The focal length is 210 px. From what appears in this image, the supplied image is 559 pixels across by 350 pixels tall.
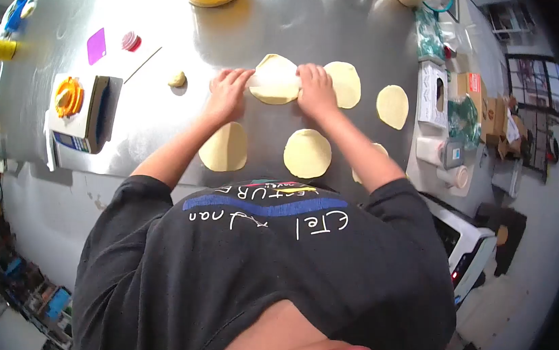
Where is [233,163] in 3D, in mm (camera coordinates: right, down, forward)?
(-107, -28, 481)

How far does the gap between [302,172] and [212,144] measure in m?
0.226

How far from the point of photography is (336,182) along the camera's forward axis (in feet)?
2.461

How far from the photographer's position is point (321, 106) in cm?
37.7

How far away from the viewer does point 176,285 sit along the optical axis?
0.132 meters

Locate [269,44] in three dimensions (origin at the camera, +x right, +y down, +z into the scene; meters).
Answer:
(-0.021, -0.380, 0.523)

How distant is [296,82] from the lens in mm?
458

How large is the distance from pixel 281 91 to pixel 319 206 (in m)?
0.323

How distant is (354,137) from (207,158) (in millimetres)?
328

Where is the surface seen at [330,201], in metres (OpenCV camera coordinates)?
(0.058, 0.030, 0.230)

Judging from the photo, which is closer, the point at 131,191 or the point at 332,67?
the point at 131,191

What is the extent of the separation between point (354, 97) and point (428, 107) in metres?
0.318

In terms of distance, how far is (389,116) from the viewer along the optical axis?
0.507 m

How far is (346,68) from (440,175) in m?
0.581

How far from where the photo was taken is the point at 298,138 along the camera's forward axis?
0.487m

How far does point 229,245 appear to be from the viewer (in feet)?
0.576

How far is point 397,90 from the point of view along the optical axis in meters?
0.488

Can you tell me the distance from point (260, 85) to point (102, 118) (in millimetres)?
434

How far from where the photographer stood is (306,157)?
49.9 centimetres
